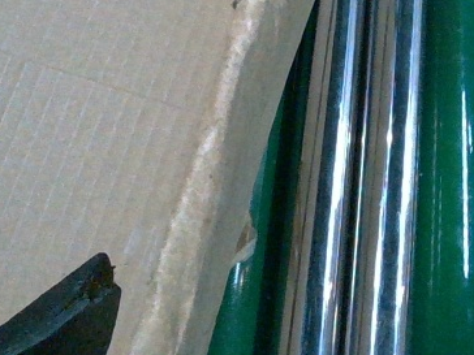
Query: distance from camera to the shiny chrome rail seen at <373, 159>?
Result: ~11.2 inches
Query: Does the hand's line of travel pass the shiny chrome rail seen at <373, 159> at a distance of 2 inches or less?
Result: no
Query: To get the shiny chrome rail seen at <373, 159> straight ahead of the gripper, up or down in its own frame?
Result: down
